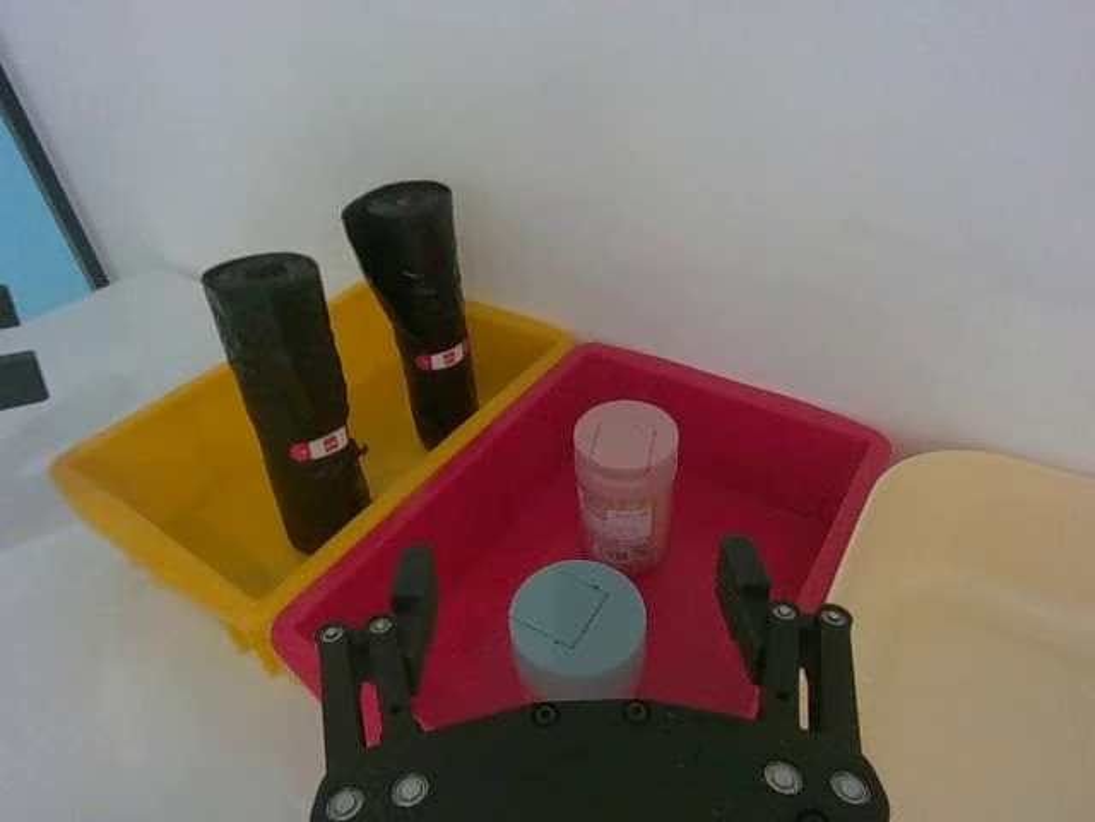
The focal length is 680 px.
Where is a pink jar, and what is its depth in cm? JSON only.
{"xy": [625, 480], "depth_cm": 30.5}
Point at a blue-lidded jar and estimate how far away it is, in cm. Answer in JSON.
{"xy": [579, 627], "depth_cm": 23.7}
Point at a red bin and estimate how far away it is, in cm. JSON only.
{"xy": [804, 444], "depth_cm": 34.8}
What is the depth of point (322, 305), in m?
0.306
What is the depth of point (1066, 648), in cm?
30.6
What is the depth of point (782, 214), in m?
0.310
